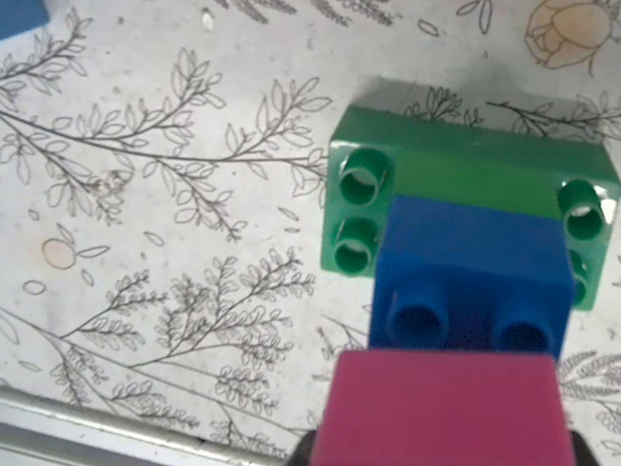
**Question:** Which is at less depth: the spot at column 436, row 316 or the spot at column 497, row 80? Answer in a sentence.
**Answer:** Depth-wise, of the spot at column 436, row 316 and the spot at column 497, row 80, the nearer is the spot at column 436, row 316.

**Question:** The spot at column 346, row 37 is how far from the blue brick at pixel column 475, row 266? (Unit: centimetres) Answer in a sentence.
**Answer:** The segment joining the blue brick at pixel column 475, row 266 and the spot at column 346, row 37 has a length of 7 cm.

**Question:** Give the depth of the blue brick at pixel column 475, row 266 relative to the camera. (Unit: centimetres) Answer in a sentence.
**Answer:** In this image, the depth of the blue brick at pixel column 475, row 266 is roughly 10 cm.

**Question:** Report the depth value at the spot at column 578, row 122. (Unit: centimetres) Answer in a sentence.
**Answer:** The spot at column 578, row 122 appears at a camera distance of 14 cm.

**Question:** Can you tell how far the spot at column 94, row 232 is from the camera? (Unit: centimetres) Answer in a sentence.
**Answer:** The distance between the lens and the spot at column 94, row 232 is 18 cm.

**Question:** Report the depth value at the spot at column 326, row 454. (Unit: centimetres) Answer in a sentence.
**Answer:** From where the picture was taken, the spot at column 326, row 454 is about 8 cm away.

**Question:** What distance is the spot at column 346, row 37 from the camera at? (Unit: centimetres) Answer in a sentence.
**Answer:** The spot at column 346, row 37 lies at roughly 14 cm from the camera.

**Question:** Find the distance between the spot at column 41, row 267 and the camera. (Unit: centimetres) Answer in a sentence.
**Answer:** The distance between the lens and the spot at column 41, row 267 is 19 cm.

